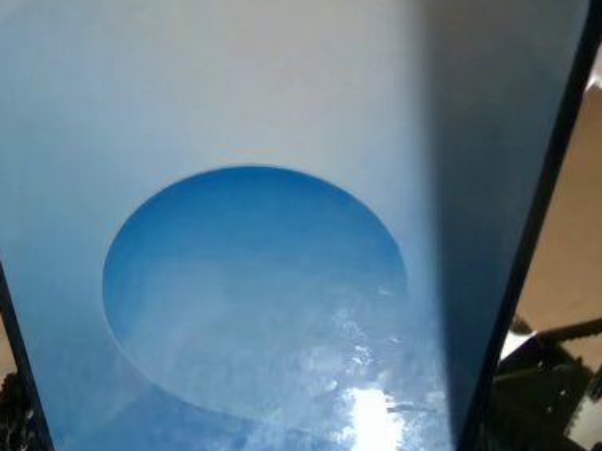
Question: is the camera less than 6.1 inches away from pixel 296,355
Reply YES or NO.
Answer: YES.

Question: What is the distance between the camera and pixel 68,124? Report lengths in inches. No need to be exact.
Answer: Depth: 2 inches.

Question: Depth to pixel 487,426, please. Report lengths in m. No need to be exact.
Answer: Roughly 0.08 meters from the viewpoint.

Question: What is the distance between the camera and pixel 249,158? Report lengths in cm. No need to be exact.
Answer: Close to 6 centimeters.

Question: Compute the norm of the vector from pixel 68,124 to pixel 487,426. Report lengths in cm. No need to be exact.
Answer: 8 centimeters or so.

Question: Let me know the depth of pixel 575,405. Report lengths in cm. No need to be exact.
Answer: The camera is 35 centimeters from pixel 575,405.

